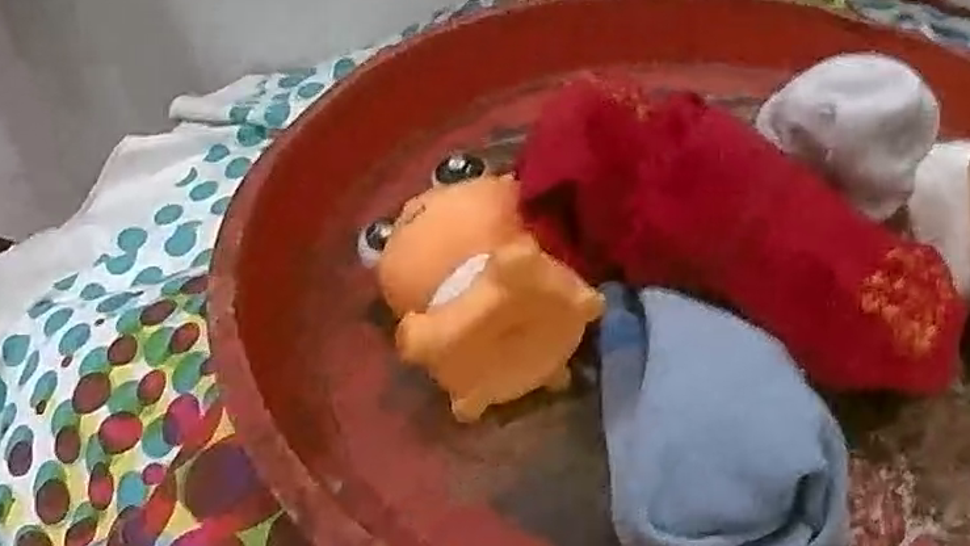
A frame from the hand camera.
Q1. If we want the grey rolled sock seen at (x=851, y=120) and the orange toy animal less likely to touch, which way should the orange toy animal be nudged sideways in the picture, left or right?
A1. left

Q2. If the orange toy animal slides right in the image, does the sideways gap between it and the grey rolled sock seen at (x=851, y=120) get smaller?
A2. yes

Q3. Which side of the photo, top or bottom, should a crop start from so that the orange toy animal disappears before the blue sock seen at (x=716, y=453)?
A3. top

